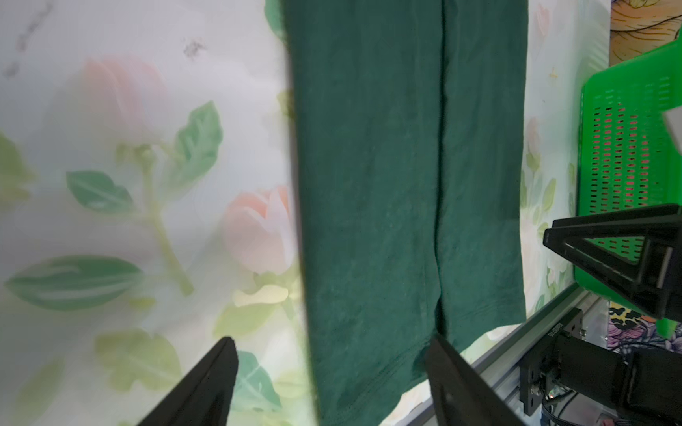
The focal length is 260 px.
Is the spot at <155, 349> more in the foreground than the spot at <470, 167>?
yes
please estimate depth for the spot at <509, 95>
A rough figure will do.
About 256 millimeters.
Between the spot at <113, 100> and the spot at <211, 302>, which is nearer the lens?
The closer one is the spot at <113, 100>.
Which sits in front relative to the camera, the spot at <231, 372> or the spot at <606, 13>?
The spot at <231, 372>, I think.
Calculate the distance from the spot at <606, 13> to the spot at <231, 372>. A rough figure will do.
About 656 millimeters apart.
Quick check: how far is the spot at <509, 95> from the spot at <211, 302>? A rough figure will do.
Estimated: 299 millimeters.
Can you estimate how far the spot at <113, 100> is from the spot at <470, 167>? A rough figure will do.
Just about 237 millimeters.
